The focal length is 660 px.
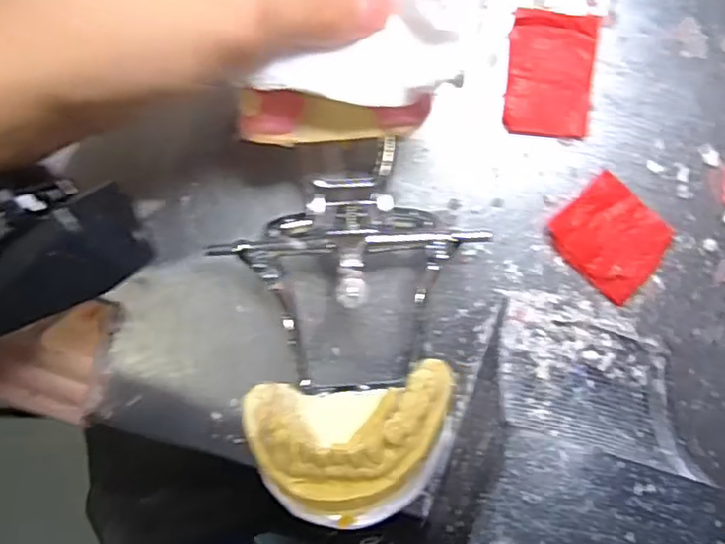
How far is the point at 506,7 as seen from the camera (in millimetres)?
289

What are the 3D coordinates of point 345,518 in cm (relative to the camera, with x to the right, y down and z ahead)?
(-0.5, 7.9, 21.2)

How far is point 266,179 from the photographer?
0.997 ft

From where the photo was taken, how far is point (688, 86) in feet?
0.951

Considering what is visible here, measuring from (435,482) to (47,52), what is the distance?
23.6 cm

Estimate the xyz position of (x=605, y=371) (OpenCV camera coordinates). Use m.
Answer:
(0.111, 0.046, 0.290)

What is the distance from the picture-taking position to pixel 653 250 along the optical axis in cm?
28.8

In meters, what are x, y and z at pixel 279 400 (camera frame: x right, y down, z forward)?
(-0.029, 0.046, 0.244)

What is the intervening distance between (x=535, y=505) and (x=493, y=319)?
0.099 metres

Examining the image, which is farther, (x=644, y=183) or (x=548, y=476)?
(x=644, y=183)

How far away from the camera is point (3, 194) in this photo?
0.217 m

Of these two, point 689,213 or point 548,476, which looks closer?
point 548,476

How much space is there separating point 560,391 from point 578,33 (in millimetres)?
158

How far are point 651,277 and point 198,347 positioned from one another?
21.2cm

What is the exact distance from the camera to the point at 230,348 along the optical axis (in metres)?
0.309

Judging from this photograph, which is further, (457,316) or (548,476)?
(457,316)

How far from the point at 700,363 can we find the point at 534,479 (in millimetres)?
133

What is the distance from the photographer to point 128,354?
12.32 inches

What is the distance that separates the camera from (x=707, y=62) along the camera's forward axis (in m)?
0.290

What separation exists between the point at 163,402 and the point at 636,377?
0.712 feet

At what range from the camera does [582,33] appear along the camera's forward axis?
283mm
